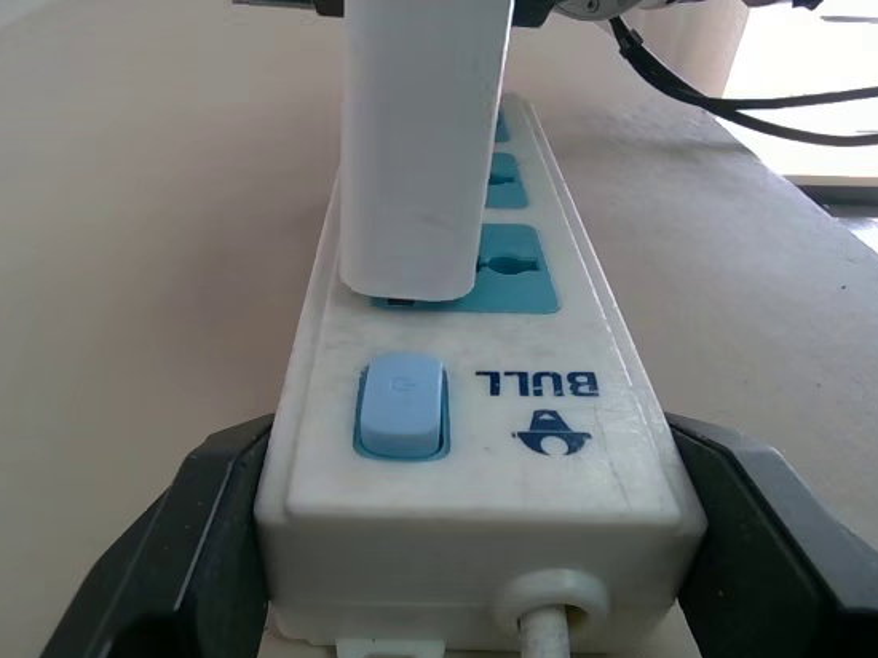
The charger sits 8.9 cm from the camera.
From the image, the width of the blue switch is estimated at 1.2 cm.
The blue switch has a depth from the camera of 8.6 cm.
